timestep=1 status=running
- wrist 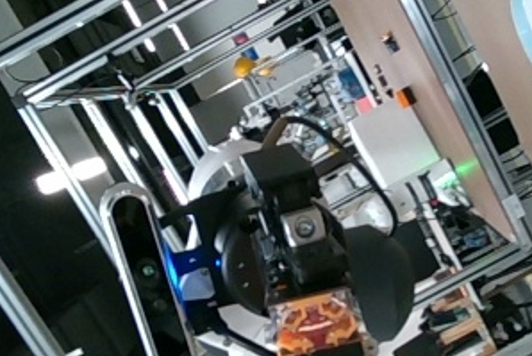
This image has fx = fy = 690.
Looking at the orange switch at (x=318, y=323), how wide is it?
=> ~2.6cm
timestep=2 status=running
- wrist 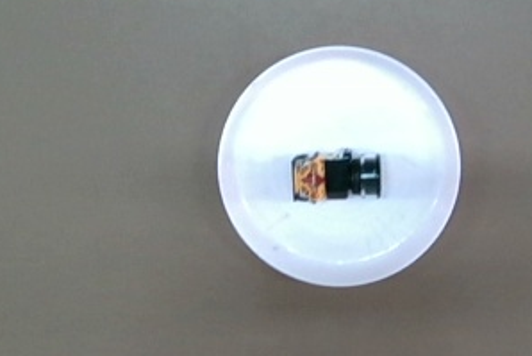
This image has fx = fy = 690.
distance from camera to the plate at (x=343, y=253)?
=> ~55.9cm
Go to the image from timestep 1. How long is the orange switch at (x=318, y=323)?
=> ~3.7cm
